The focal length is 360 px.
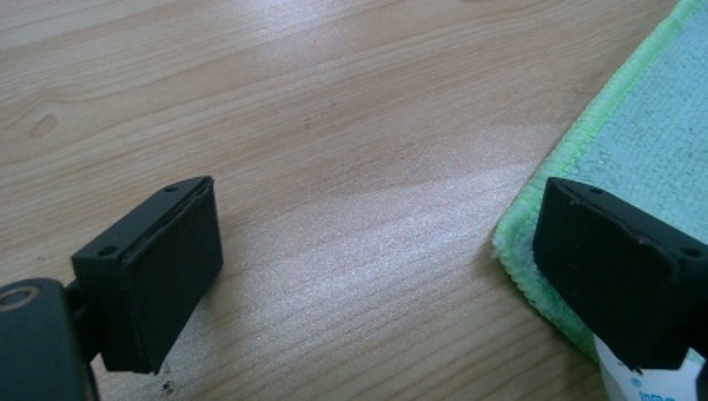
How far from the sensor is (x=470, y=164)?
0.366 ft

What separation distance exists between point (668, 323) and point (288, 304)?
0.078 meters

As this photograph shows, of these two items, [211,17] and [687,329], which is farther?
[211,17]

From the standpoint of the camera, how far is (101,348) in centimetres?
6.1

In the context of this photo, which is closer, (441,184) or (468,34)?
(441,184)

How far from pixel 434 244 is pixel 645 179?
6.2cm

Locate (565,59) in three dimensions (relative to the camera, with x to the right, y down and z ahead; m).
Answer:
(0.077, -0.051, 0.131)

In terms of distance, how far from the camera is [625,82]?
0.123 m

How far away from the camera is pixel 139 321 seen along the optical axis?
0.061 m

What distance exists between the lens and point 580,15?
0.460ft

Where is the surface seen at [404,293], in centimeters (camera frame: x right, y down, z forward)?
(1.3, 2.4, 9.5)

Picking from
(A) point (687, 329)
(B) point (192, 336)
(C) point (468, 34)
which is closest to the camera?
(A) point (687, 329)

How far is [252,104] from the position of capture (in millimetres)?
120

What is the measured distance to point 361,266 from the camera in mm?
98

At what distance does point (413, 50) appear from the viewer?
13.1cm

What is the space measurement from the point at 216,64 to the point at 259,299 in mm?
84

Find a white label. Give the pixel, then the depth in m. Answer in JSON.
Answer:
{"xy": [642, 380], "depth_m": 0.075}

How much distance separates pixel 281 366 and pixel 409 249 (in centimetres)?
4.4
